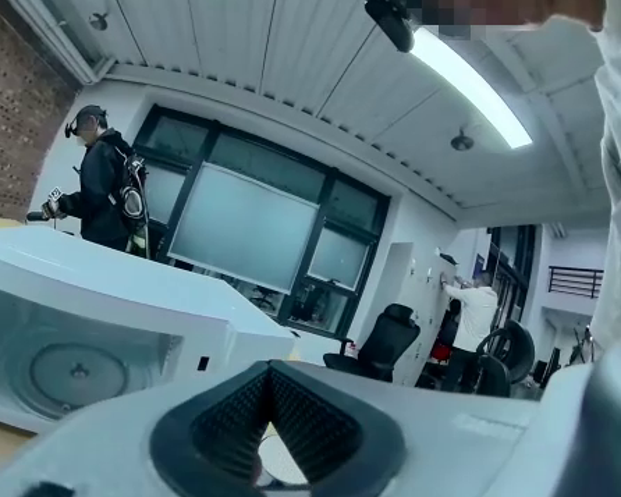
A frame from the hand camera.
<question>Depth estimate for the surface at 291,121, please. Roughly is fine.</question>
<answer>Approximately 2.28 metres.</answer>
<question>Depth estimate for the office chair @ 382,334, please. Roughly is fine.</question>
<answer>Approximately 1.94 metres.</answer>
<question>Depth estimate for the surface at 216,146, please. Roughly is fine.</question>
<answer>Approximately 2.39 metres.</answer>
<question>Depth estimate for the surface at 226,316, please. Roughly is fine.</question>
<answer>Approximately 0.24 metres.</answer>
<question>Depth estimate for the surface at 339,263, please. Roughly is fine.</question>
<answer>Approximately 2.88 metres.</answer>
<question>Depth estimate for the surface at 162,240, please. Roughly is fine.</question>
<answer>Approximately 2.08 metres.</answer>
